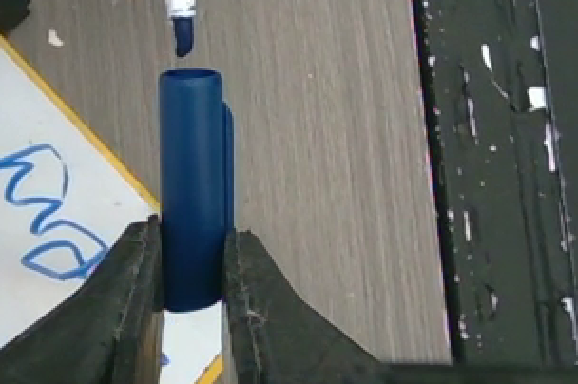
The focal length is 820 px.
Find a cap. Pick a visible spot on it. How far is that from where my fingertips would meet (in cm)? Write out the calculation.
Where the fingertips would meet: at (187, 246), depth ≈ 14.9 cm
Cap: at (192, 162), depth ≈ 13.8 cm
Forward = object depth - fingertip depth = 13.8 - 14.9 = -1.1 cm
Right of the fingertips ≈ 0.1 cm
Down from the fingertips ≈ -1.5 cm
Distance = sqrt(forward^2 + right^2 + down^2) = sqrt((-1.1)^2 + 0.1^2 + (-1.5)^2) = 1.9 cm
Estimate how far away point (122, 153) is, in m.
0.431
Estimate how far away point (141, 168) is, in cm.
43.0
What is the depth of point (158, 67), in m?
0.436
